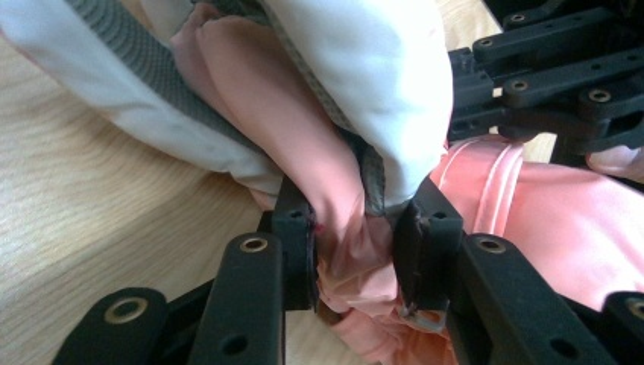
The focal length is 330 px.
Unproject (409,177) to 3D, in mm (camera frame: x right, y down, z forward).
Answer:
(21, -1, 79)

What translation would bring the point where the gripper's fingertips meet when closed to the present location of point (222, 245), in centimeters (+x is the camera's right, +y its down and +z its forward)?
(-4.5, 1.6, 0.3)

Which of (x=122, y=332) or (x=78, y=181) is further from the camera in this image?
(x=78, y=181)

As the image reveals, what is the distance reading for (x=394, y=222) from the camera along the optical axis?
3.51 inches

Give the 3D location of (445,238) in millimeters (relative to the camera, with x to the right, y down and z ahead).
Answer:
(29, 13, 75)

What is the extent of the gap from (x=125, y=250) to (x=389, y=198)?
0.08 metres

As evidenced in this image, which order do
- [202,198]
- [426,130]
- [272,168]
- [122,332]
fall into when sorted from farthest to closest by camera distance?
1. [202,198]
2. [272,168]
3. [426,130]
4. [122,332]

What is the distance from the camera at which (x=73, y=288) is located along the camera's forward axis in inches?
3.52

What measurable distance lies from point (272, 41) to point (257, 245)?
4.7cm

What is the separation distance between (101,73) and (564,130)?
142 millimetres

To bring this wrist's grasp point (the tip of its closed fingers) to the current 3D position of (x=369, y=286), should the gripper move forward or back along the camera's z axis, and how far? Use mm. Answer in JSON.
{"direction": "back", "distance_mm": 23}

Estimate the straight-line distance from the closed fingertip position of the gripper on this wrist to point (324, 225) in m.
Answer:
0.03

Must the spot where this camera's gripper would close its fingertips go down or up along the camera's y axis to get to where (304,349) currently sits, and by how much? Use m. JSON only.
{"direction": "down", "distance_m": 0.054}

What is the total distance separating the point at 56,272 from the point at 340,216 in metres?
0.08

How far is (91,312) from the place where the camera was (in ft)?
0.18

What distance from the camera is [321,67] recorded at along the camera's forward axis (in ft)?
0.20

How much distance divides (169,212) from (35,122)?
0.150 ft

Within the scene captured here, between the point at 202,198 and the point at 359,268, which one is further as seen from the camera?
the point at 202,198

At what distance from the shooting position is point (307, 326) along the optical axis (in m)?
0.12

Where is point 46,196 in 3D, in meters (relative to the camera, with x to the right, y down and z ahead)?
(-0.078, 0.004, 0.092)

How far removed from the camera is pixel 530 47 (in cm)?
12.4

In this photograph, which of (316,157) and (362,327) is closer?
(316,157)

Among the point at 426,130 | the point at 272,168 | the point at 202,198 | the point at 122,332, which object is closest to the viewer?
the point at 122,332

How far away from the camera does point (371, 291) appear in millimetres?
89

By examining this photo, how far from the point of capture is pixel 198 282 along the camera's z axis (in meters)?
0.11

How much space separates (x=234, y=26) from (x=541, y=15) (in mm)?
127

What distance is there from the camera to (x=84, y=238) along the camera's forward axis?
3.71 inches
